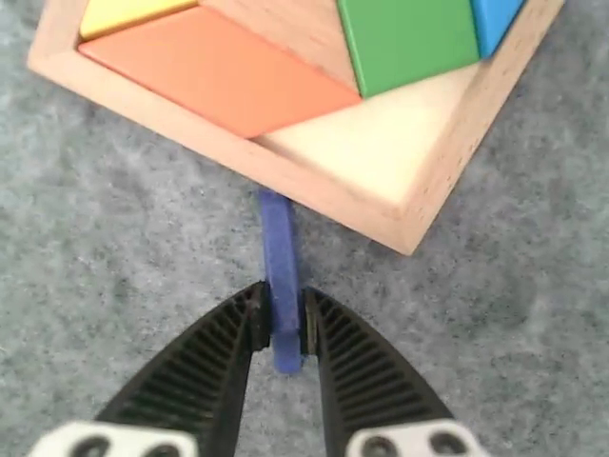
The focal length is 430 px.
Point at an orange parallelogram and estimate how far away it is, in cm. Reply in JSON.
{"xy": [213, 72], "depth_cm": 12.2}
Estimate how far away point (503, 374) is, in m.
0.16
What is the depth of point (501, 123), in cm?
13.6
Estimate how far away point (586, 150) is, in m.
0.14
